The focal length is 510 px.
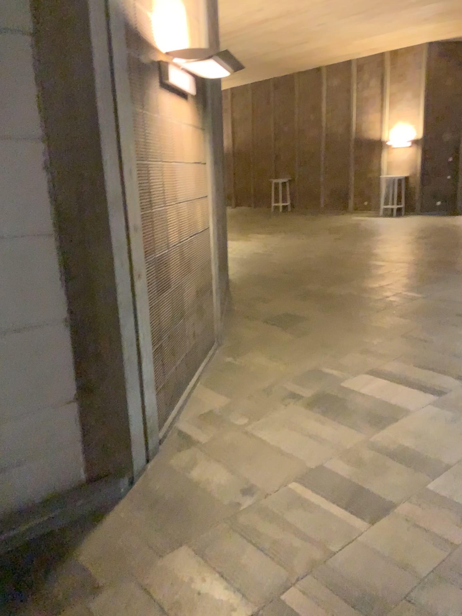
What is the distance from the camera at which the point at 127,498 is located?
2432mm

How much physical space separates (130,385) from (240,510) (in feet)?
2.55

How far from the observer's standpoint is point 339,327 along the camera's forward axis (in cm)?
491

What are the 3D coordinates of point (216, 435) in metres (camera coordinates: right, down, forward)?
(-0.08, 0.79, 3.00)

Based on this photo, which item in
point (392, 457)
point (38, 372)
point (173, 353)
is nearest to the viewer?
point (38, 372)

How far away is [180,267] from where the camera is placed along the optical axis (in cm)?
339

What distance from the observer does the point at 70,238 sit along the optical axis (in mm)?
2275

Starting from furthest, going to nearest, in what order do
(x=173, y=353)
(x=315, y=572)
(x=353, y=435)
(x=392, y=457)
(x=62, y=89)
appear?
1. (x=173, y=353)
2. (x=353, y=435)
3. (x=392, y=457)
4. (x=62, y=89)
5. (x=315, y=572)

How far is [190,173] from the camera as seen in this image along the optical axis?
3.62 meters

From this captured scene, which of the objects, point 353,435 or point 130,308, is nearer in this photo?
point 130,308

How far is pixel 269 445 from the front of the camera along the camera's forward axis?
9.43 ft

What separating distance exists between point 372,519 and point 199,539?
75 centimetres

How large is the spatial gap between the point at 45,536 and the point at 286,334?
2977 mm

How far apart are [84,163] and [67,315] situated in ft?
2.26

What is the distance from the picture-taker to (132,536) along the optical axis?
85.4 inches

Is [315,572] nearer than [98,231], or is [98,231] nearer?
[315,572]

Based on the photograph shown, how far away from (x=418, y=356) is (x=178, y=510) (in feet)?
8.47

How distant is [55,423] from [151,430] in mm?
569

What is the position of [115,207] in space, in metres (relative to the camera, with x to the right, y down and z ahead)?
(-0.52, -0.43, 2.32)

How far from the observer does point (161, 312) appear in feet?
9.83

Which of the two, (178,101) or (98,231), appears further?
(178,101)

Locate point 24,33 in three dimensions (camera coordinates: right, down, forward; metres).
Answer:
(-0.82, -1.07, 2.05)

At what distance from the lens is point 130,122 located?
7.91ft
